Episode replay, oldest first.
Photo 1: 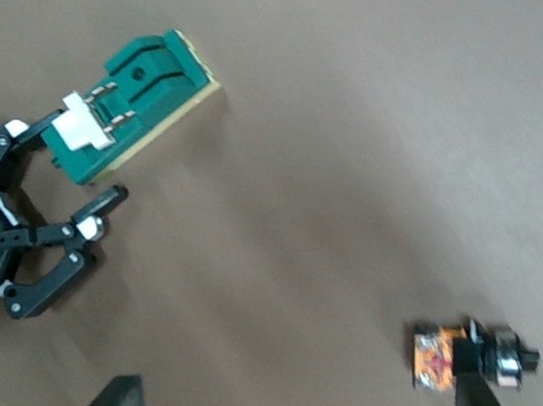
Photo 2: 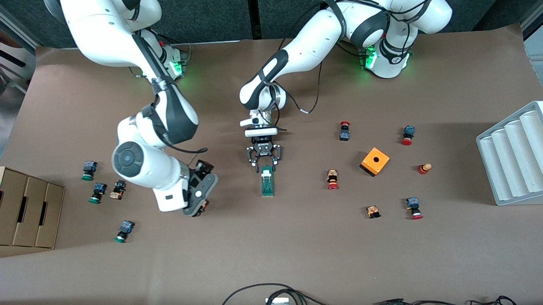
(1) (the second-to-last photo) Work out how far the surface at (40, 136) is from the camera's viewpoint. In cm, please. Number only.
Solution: 38.7
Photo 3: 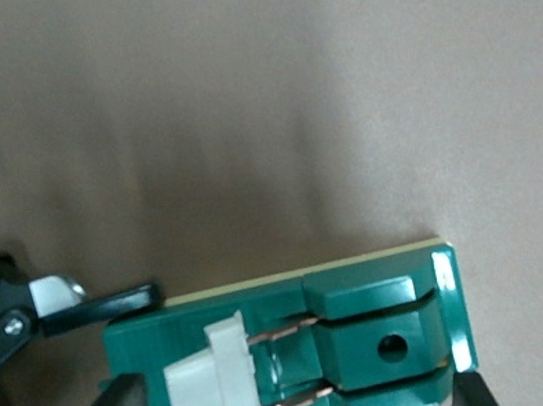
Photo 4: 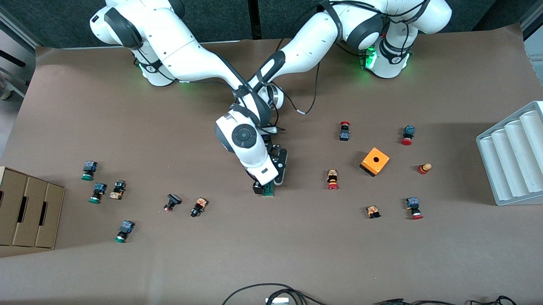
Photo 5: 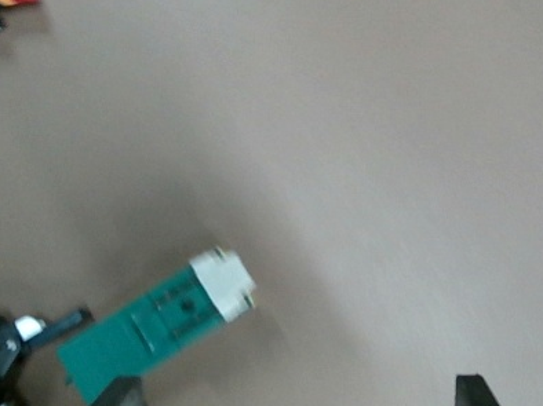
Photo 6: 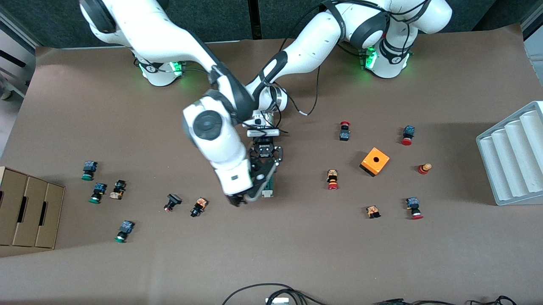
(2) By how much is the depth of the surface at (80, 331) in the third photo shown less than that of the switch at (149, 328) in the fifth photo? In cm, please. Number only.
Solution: 13.6
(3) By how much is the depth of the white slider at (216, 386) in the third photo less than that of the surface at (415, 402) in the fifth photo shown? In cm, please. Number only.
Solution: 20.7
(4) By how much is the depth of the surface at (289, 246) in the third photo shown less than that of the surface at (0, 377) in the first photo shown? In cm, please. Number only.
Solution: 24.3
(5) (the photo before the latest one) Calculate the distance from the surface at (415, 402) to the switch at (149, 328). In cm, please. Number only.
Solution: 18.6
